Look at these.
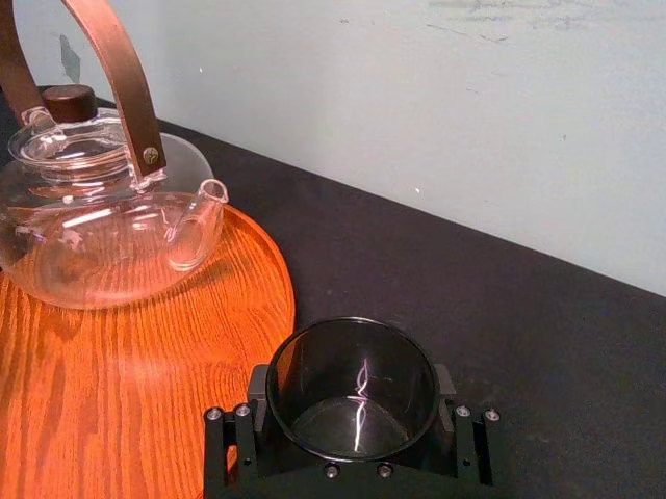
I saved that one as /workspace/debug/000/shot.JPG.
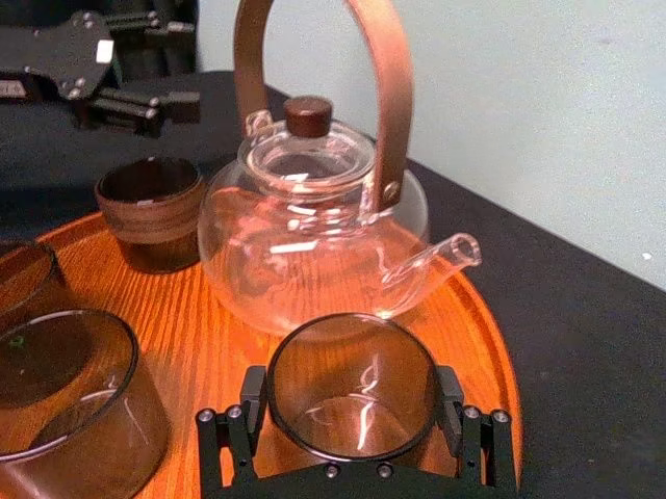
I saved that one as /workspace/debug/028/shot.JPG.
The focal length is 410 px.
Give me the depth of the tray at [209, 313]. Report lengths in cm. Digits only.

27.0

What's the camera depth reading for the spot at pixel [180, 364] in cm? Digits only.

23.7

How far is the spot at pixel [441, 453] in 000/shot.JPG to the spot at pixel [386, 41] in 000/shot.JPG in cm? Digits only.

30.7

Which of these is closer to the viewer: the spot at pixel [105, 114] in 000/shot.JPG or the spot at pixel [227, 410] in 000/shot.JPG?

spot at pixel [227, 410] in 000/shot.JPG

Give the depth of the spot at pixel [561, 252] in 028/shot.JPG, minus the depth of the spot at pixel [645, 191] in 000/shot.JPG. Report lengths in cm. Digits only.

6.2

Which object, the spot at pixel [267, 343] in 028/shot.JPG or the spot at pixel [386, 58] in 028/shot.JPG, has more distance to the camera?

spot at pixel [267, 343] in 028/shot.JPG

